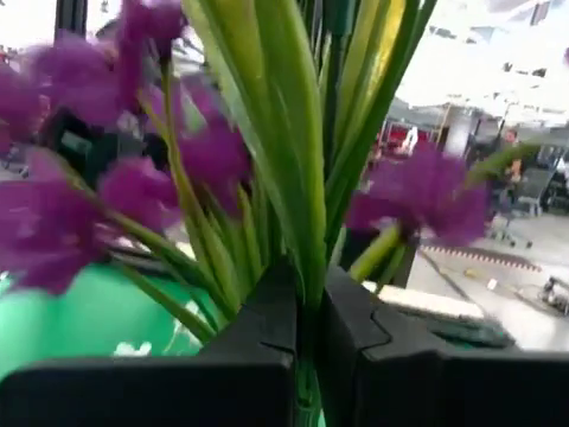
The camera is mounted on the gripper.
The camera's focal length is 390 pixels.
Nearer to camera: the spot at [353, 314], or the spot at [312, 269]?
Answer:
the spot at [353, 314]
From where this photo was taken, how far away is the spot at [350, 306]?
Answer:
about 2.9 inches
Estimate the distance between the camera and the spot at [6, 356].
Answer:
about 14.9 inches
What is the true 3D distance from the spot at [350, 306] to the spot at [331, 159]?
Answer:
about 1.5 inches
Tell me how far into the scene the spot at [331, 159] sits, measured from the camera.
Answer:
about 3.8 inches
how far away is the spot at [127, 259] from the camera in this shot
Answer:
about 25.0 inches
